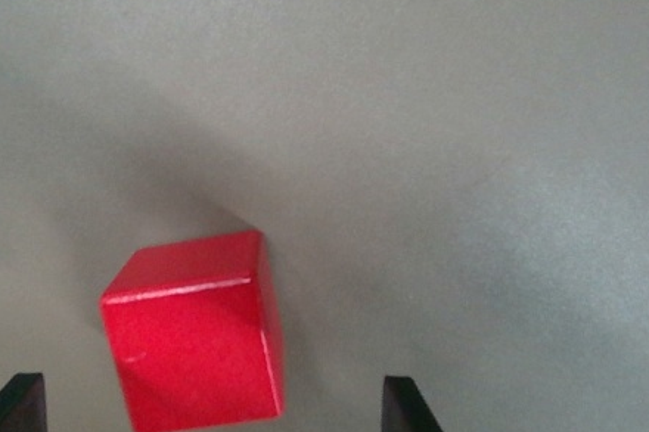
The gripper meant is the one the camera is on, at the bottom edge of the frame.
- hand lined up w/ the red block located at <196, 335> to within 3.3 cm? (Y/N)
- Y
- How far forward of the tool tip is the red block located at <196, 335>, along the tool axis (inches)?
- Approx. 0.3 in.
